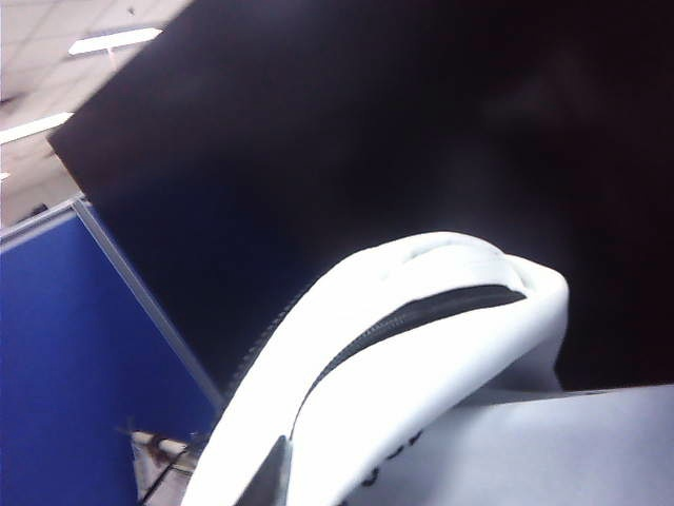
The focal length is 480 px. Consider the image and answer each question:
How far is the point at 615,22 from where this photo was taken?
0.224m

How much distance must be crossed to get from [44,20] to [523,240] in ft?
9.992

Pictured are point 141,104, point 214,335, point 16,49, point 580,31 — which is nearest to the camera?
point 580,31

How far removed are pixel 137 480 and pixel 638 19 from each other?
0.700 meters

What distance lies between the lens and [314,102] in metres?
0.310

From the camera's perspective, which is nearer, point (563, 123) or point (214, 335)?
point (563, 123)

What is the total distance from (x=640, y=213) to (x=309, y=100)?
0.205 m

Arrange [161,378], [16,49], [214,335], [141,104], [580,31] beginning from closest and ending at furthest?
[580,31], [141,104], [214,335], [161,378], [16,49]

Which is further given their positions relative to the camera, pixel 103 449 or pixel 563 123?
pixel 103 449

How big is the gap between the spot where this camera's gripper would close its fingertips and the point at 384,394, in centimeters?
1.9

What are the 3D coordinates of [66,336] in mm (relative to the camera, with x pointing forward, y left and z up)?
(596, 342, -106)

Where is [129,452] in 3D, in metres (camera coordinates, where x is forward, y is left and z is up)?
(0.627, 0.279, -0.262)

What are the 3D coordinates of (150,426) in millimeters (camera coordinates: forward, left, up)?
(657, 263, -238)

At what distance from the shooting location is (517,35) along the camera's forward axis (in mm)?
244

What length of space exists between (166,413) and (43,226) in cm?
30.0

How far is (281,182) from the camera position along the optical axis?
1.161 feet

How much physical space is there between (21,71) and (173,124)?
295.2 cm

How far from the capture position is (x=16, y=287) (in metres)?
0.563

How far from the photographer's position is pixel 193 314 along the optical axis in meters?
0.477

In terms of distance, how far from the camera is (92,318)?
62.6 cm

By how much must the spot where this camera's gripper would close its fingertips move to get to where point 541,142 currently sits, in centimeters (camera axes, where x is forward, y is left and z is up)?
(16.8, -11.8, 9.7)

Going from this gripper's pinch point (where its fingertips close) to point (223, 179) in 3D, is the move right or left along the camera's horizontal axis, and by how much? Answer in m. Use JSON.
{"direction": "left", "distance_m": 0.084}

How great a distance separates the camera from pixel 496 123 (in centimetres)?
26.9

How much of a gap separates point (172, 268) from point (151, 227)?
4.4 centimetres

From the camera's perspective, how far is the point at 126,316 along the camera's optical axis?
663 millimetres

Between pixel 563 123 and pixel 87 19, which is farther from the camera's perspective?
pixel 87 19

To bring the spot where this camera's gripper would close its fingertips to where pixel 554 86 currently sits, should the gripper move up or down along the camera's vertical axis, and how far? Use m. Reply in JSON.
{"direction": "up", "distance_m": 0.122}
